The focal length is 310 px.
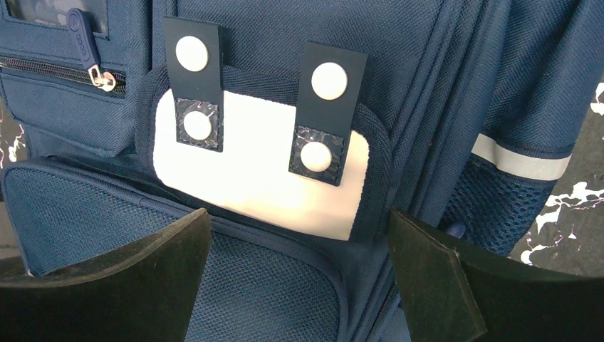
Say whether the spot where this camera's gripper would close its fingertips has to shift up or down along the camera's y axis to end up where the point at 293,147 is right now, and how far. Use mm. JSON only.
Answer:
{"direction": "up", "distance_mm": 31}

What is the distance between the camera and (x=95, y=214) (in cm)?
17.8

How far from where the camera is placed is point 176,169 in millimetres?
160

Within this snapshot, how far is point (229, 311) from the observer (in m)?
0.158

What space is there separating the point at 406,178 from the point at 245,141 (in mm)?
78

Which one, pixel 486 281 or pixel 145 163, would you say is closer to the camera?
pixel 486 281

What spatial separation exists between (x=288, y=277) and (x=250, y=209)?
38mm

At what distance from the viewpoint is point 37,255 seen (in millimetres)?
212

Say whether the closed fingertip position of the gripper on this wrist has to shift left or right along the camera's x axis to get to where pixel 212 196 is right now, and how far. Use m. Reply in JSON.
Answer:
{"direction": "left", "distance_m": 0.045}

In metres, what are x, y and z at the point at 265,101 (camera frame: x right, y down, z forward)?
(-0.017, -0.032, 0.137)

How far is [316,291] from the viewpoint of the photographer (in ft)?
0.498

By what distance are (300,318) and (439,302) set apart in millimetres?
84

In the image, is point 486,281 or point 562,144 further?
point 562,144

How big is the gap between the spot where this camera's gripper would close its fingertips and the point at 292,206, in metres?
0.004

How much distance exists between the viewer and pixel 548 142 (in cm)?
13.2

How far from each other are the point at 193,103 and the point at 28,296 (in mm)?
107

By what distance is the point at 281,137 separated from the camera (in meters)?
0.140

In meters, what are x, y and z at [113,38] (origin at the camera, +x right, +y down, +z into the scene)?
(-0.097, -0.070, 0.156)

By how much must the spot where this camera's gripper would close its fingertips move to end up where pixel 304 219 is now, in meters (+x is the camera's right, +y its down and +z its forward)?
(0.003, 0.003, 0.001)

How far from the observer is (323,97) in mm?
125

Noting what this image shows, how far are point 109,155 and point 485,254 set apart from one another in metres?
0.198

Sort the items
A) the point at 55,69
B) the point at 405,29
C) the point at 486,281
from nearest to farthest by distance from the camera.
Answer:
the point at 486,281 → the point at 405,29 → the point at 55,69

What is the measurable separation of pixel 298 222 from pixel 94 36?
0.145 metres

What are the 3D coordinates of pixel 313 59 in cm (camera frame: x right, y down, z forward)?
(0.4, -4.4, 11.9)

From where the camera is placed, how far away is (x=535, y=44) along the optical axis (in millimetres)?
125

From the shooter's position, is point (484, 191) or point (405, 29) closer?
point (405, 29)

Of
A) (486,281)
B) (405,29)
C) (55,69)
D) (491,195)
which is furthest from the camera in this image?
(55,69)
